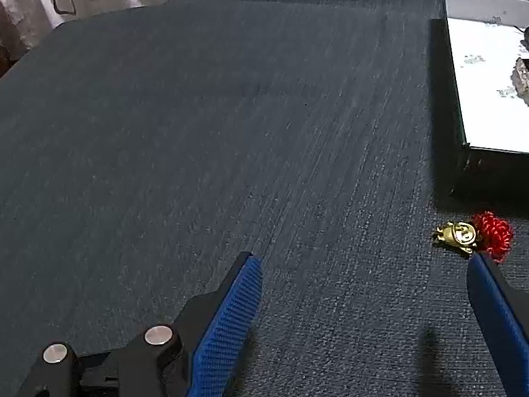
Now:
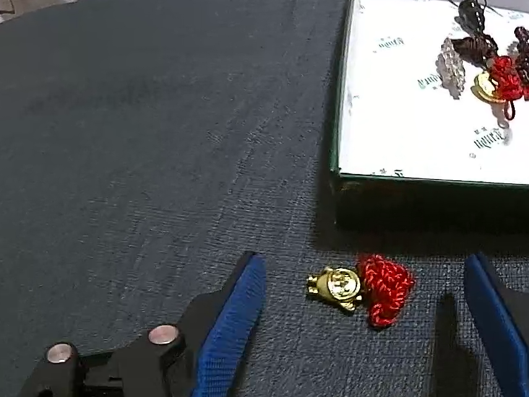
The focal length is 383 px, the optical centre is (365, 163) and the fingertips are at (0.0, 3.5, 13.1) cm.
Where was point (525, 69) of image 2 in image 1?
out of view
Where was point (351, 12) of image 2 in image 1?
[446, 31]
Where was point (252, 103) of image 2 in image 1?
[366, 102]
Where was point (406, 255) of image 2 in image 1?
[505, 215]
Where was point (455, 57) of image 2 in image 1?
[526, 73]
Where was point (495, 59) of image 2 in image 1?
out of view
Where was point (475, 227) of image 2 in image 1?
out of view
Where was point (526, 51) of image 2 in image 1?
out of view
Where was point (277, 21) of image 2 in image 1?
[372, 37]
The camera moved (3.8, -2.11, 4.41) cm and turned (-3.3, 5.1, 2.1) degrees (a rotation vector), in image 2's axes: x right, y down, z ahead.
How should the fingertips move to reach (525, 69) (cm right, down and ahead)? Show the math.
In image 1: out of view, so can't triangulate
Estimated depth: about 21.0 cm
Right of the camera: about 9.6 cm
Down from the camera: about -5.6 cm
Offset = (right, down, depth) - fingertips = (9.6, -5.6, 21.0) - (0.0, 3.5, 13.1) = (9.6, -9.1, 7.9) cm
If I closed now, would that point be between the fingertips? no
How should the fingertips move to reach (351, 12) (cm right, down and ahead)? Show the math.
In image 1: (446, 31)
Lens distortion: too large to triangulate
Estimated depth: about 20.1 cm
Right of the camera: about -0.8 cm
Down from the camera: about -8.4 cm
Offset = (right, down, depth) - fingertips = (-0.8, -8.4, 20.1) - (0.0, 3.5, 13.1) = (-0.8, -11.9, 7.0) cm
If I closed now, would that point be between the fingertips? no
